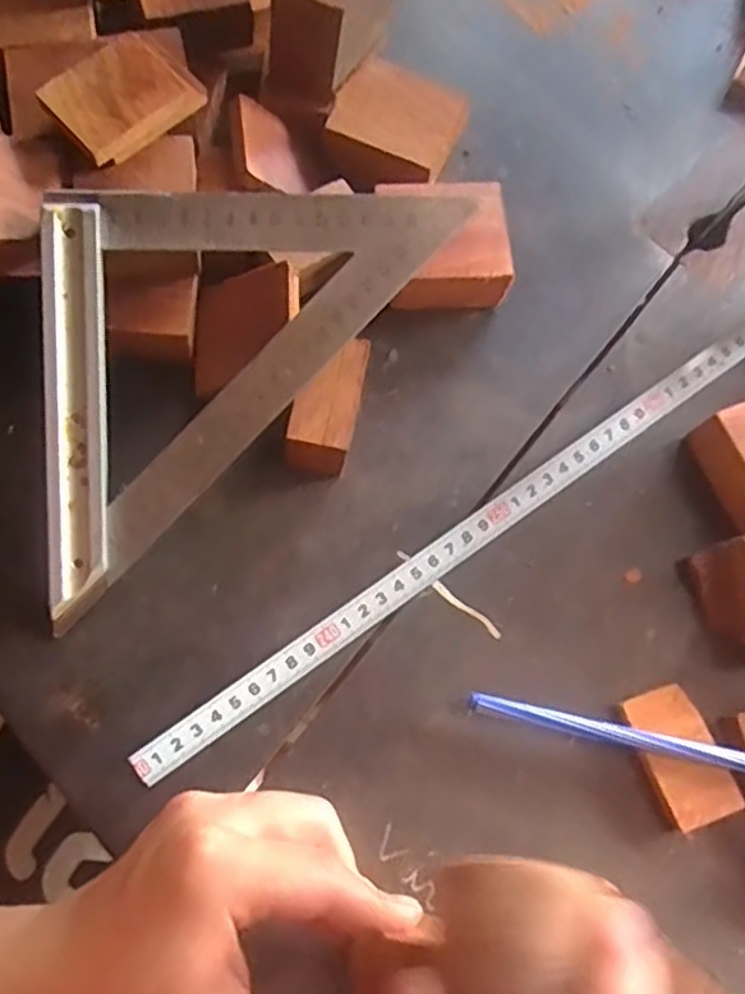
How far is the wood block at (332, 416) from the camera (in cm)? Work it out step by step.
Opposite edges: (354, 339), (317, 477)
Actual size ≈ 6.6 cm
Apparent size = √((354 - 317)² + (477 - 339)²) = 143 px
Focal length ≈ 790 px
Depth = focal length × actual size / apparent size = 790 × 6.6 / 143 = 36.5 cm
